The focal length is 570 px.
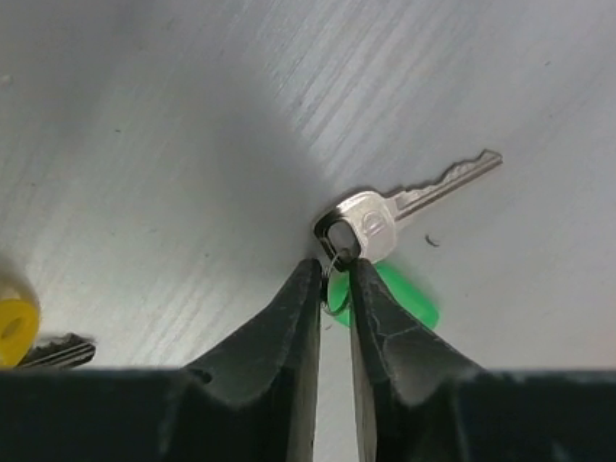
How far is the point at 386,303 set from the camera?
0.109 m

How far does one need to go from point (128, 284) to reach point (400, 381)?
83 millimetres

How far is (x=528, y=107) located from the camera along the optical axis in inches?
5.37

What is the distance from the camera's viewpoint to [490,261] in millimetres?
172

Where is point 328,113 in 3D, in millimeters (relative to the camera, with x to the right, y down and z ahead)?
(4, -25, 121)

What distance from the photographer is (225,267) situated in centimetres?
14.1

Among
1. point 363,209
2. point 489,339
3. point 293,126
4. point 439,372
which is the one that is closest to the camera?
point 439,372

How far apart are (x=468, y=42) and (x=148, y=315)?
10.0cm

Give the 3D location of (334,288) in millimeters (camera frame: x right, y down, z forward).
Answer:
(7, 16, 155)

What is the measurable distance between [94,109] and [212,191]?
0.030 meters

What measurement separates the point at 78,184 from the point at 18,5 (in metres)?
0.036

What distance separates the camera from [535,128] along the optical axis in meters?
0.142

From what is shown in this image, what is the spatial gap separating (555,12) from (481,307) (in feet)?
0.329

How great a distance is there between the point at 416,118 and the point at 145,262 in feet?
0.232

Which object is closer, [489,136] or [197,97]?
[197,97]

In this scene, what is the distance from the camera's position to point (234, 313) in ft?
0.501

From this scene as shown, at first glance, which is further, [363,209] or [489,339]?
[489,339]

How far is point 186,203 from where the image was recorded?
0.125m

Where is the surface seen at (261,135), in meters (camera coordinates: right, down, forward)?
(-0.010, -0.020, 0.119)

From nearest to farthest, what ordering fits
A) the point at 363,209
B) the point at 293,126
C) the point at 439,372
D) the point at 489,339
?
1. the point at 439,372
2. the point at 293,126
3. the point at 363,209
4. the point at 489,339

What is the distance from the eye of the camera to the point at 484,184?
0.491ft

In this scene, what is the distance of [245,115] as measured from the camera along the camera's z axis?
0.378 ft

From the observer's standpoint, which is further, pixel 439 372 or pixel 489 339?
pixel 489 339
